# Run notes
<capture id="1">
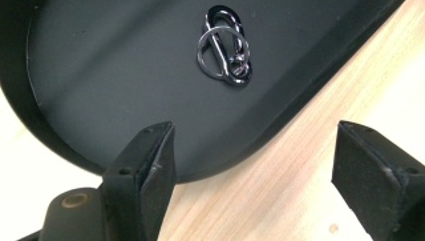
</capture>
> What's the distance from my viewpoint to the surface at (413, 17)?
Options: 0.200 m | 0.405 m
0.200 m
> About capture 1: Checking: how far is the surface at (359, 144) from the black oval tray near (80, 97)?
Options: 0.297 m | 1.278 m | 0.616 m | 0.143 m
0.143 m
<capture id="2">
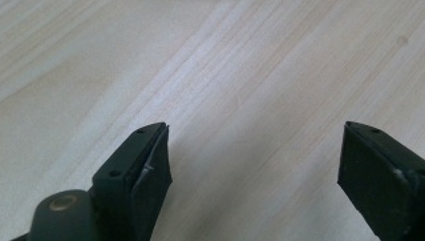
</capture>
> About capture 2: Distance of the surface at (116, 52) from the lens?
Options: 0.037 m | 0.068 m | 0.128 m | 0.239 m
0.128 m
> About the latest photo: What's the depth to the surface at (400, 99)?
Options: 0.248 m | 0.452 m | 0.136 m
0.136 m
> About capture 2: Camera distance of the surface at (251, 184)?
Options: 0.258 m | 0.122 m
0.122 m
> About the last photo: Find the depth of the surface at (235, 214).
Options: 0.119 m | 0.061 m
0.119 m
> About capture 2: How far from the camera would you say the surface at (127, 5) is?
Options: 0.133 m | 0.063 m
0.133 m
